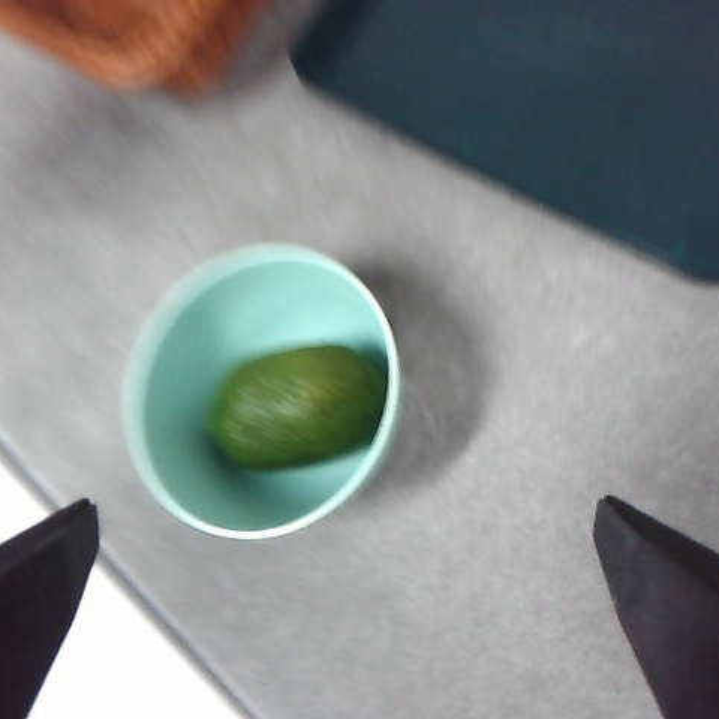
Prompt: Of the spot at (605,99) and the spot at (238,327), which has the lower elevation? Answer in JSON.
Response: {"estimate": "spot at (605,99)"}

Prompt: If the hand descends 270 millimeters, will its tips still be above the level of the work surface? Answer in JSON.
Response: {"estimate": false}

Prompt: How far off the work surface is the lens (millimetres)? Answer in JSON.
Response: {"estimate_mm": 292}

